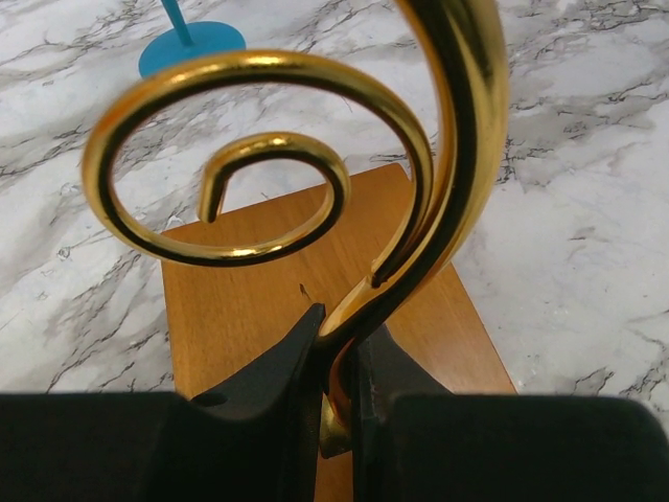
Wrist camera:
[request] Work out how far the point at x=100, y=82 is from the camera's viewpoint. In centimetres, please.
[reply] Roughly 31.7 cm
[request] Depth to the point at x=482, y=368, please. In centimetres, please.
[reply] Roughly 16.2 cm
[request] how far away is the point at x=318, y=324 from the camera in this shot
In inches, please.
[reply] Roughly 4.8 in
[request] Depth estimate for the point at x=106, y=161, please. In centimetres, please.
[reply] Roughly 9.2 cm
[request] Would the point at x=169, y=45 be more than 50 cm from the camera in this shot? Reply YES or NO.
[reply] NO
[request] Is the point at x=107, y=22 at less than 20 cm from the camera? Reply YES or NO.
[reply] NO
